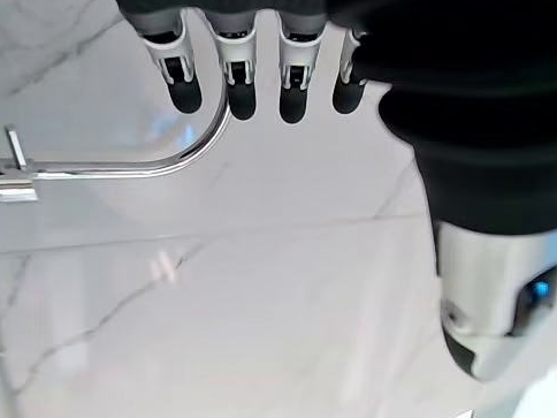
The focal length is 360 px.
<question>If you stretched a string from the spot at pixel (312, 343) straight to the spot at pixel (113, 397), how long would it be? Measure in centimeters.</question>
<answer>38.2</answer>
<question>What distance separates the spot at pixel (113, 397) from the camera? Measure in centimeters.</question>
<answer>59.2</answer>
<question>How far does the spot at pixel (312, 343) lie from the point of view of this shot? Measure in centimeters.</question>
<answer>76.0</answer>
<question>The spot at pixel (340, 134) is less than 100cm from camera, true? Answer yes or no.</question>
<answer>yes</answer>
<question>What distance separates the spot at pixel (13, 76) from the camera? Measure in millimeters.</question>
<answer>406</answer>
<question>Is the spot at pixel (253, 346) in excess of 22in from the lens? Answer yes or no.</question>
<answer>yes</answer>
